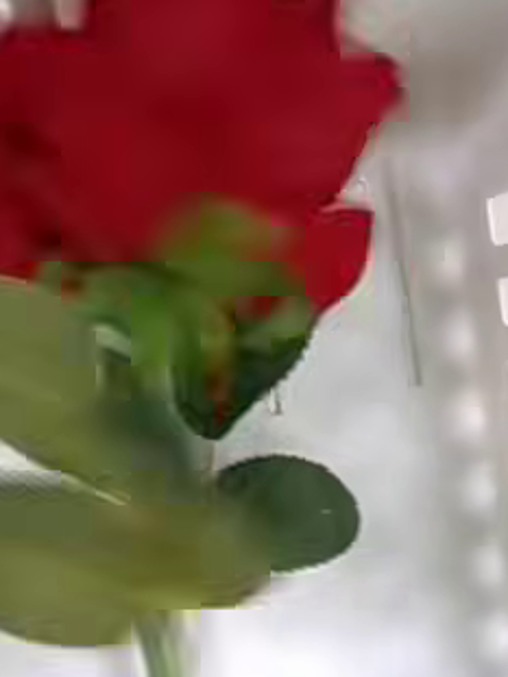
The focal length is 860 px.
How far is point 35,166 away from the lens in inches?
8.02

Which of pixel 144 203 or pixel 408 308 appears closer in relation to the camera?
pixel 144 203

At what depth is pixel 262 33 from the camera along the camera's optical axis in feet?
0.67

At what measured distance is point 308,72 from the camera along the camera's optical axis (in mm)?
209

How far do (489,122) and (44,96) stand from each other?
0.446 feet

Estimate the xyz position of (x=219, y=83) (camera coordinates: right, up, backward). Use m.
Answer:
(-0.008, 0.059, -0.202)

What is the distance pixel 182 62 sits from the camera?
0.20 metres

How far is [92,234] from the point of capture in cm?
20.2

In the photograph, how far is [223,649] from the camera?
0.893 feet

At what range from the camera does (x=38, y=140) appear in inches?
8.07

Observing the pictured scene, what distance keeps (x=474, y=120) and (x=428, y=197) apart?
27 millimetres

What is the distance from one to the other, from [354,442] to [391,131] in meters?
0.10

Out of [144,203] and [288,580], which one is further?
[288,580]

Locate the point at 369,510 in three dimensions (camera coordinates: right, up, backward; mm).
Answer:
(37, -57, -283)

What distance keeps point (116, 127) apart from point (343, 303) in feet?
0.36

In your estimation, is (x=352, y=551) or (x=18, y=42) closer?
(x=18, y=42)

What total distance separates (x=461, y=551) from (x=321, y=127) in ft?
0.49

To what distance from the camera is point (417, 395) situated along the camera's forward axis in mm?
287

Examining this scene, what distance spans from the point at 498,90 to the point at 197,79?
104mm

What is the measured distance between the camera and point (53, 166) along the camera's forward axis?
0.20m

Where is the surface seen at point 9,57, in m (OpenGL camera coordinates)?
(-0.059, 0.067, -0.205)
